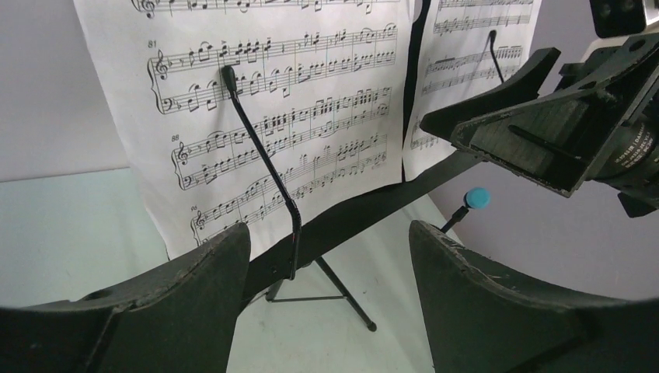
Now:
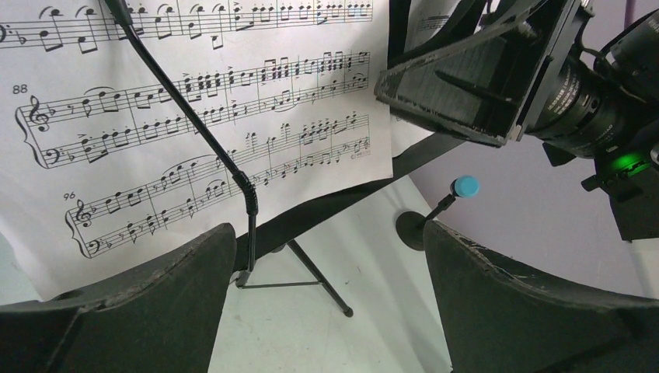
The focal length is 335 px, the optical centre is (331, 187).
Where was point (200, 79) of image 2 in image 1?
[273, 119]
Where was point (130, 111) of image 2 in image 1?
[231, 146]
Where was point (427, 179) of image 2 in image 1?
[445, 197]
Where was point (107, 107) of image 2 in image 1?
[219, 145]
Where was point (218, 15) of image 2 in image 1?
[288, 74]
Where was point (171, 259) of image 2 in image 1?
on the gripper
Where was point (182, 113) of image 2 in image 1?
[260, 145]
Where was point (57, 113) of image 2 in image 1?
[192, 151]
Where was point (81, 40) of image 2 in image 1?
[208, 101]
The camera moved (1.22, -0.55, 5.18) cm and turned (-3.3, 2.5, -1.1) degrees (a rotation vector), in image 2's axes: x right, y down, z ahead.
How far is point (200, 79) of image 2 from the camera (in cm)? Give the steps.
In image 1: (273, 119)
Lens distortion: small
Corrected for the turn = (273, 119) rotated by (3.3, -2.5, 1.1) degrees = (258, 97)
Shift in x = 258 - 200 = 58 px
Pixels from centre = 258 - 331 = -73 px
Depth = (focal length × move right - pixels from centre × move ahead) / shift = (335 × 1.22 - (-73) × 5.18) / 58 = (408.7 - (-378.14)) / 58 = 786.84 / 58 = 13.6 cm
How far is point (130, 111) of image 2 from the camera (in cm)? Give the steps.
In image 1: (231, 146)
Lens distortion: small
Corrected for the turn = (231, 146) rotated by (3.3, -2.5, 1.1) degrees = (215, 123)
Shift in x = 215 - 130 = 85 px
Pixels from centre = 215 - 331 = -116 px
Depth = (focal length × move right - pixels from centre × move ahead) / shift = (335 × 1.22 - (-116) × 5.18) / 85 = (408.7 - (-600.88)) / 85 = 1009.58 / 85 = 11.9 cm
